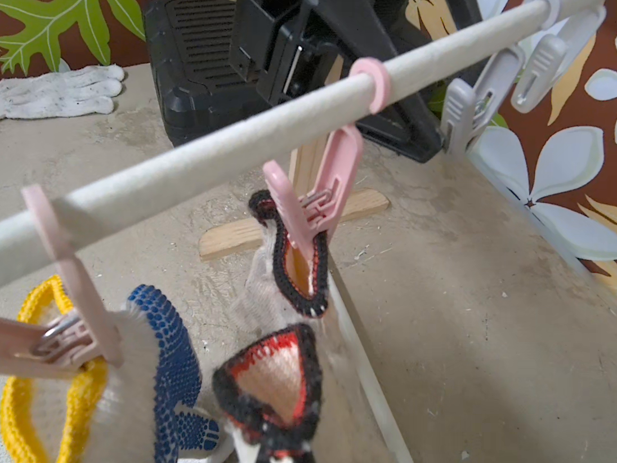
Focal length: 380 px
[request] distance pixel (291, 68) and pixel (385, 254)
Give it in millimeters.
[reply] 285
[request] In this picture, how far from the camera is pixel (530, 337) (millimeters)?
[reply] 384
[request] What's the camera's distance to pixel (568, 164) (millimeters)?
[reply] 463
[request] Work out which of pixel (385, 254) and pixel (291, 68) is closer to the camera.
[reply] pixel (291, 68)
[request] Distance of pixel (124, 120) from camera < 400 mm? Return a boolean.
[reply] False
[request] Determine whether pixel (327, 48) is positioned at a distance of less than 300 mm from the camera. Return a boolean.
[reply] True
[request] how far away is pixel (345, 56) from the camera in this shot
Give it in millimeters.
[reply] 154
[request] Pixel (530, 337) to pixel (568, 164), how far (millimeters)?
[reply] 203
